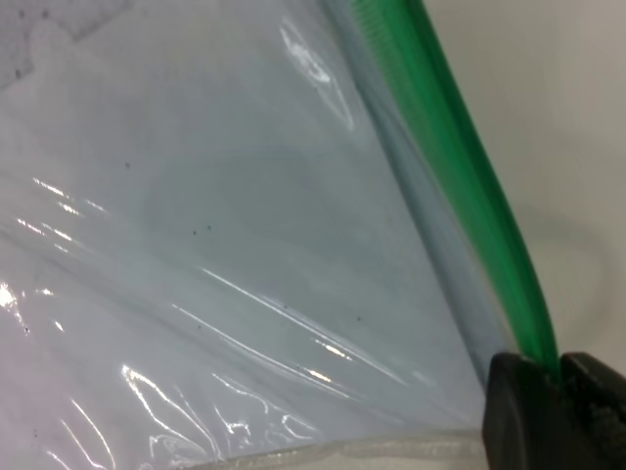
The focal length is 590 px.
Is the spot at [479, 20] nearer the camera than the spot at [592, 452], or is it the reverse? The spot at [592, 452]
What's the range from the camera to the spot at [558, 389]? Approximately 4.3 inches
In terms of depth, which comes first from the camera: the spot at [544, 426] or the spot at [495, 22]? The spot at [544, 426]
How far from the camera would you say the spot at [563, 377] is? Approximately 4.5 inches
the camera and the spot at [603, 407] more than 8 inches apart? No
